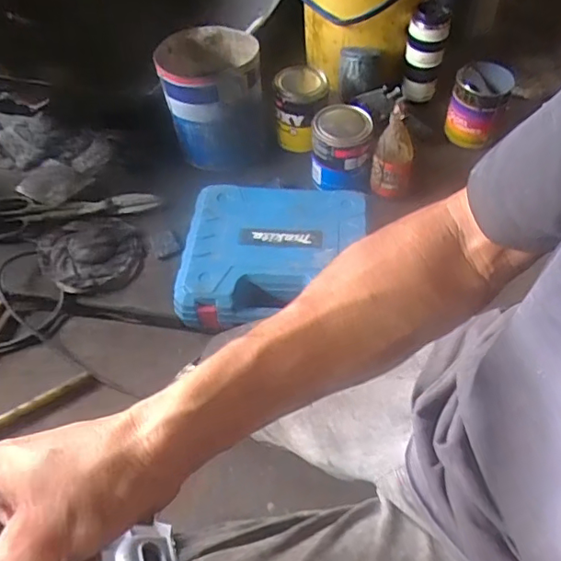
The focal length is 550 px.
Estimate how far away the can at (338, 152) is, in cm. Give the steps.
Edges: (342, 103), (342, 190)
True span ≈ 15.1 cm
Span in the image = 190 − 103 = 87 px
Distance from the camera = focal length × true span / span in the image = 550 × 15.1 / 87 = 95.5 cm
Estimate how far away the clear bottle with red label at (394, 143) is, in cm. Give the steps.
Edges: (401, 99), (387, 198)
True span ≈ 16.6 cm
Span in the image = √((401 − 387)² + (198 − 99)²) = 100 px
Distance from the camera = focal length × true span / span in the image = 550 × 16.6 / 100 = 91.3 cm
